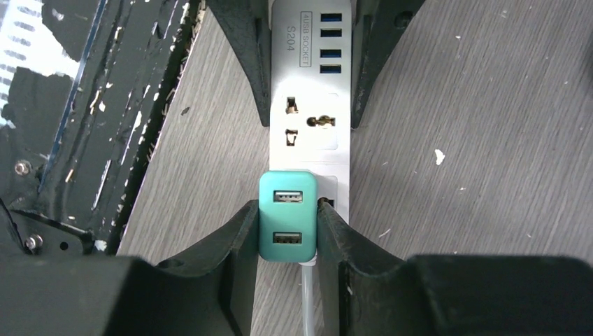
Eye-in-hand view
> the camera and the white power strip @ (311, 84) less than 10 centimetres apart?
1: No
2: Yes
1
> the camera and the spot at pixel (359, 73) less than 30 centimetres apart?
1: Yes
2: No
1
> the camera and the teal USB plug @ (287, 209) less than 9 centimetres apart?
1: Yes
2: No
2
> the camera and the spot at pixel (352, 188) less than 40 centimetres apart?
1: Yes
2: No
1
